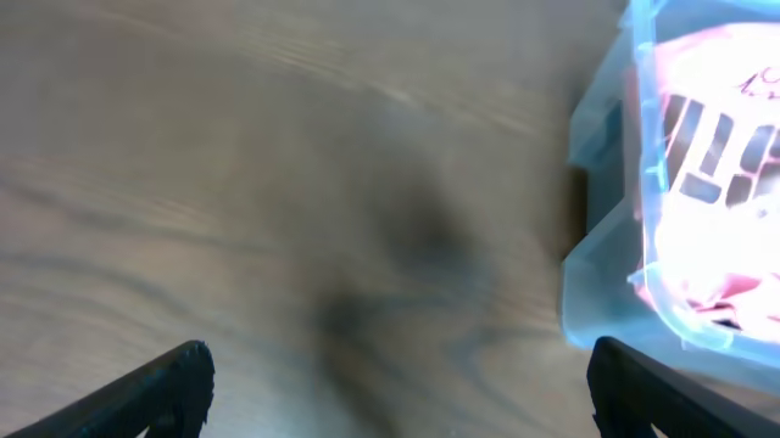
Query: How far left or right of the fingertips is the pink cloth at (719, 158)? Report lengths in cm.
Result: 17.4 to the right
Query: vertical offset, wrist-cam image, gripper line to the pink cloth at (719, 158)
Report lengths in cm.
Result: 1.0 up
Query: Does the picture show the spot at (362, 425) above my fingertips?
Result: no
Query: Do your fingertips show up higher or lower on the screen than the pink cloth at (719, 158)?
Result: lower
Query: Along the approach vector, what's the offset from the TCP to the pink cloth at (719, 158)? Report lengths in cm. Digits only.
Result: 13.0
